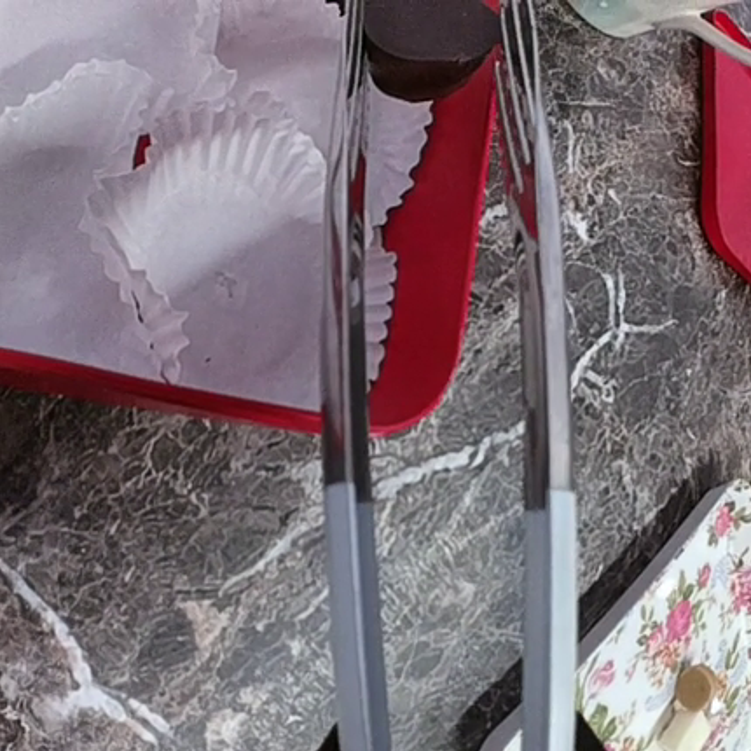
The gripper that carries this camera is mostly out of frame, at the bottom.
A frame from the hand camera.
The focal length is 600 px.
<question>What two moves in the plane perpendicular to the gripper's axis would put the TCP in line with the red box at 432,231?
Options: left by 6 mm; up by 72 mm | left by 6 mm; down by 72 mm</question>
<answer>left by 6 mm; up by 72 mm</answer>
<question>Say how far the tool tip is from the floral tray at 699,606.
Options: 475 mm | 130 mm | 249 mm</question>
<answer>249 mm</answer>
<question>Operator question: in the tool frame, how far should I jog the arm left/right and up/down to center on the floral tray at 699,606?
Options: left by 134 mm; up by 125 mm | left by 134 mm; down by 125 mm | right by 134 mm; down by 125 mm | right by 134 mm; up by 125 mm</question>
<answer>right by 134 mm; down by 125 mm</answer>
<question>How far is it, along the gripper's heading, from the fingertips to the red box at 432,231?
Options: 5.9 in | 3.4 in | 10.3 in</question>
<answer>3.4 in</answer>
